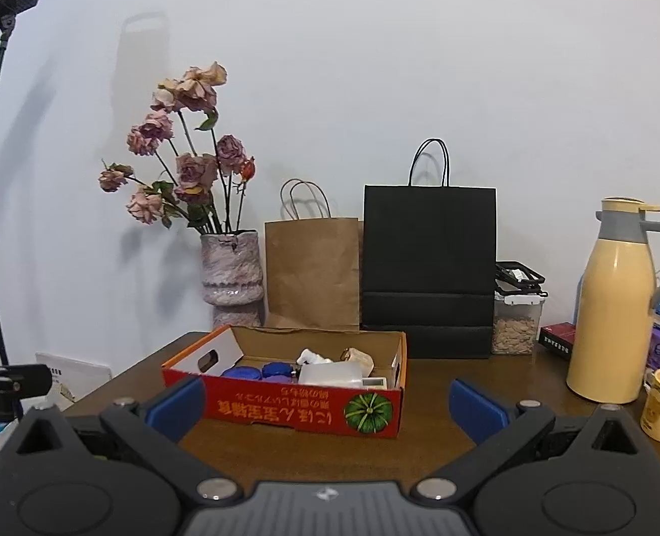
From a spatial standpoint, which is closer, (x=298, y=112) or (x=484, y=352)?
(x=484, y=352)

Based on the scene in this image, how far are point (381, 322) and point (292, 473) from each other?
1.275ft

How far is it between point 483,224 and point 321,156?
37.4 centimetres

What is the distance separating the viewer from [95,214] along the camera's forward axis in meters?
0.928

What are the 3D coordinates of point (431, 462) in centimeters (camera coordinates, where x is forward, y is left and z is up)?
(36.8, -11.5, -21.8)

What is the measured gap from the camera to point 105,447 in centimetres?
7.0

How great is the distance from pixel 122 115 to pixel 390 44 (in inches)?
28.80

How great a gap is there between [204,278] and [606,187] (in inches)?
37.09

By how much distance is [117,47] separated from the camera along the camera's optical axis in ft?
2.788

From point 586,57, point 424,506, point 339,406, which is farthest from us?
point 586,57

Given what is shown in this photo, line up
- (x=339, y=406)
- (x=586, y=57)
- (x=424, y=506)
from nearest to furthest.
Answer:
(x=424, y=506), (x=339, y=406), (x=586, y=57)

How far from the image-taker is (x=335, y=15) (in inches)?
29.33

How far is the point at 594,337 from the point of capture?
457 mm

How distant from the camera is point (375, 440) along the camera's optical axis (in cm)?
42.1

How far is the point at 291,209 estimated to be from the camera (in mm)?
826

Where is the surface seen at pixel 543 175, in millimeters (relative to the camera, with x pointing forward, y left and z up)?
(717, -474, 212)

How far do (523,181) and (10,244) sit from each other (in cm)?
165.5

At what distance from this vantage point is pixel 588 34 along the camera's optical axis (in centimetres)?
63.3

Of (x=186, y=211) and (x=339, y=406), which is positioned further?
(x=186, y=211)

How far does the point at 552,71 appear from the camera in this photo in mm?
673

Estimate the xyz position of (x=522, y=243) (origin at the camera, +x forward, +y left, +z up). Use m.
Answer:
(0.747, -0.423, 0.060)

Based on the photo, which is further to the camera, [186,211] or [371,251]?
[186,211]

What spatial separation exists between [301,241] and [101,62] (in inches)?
34.50
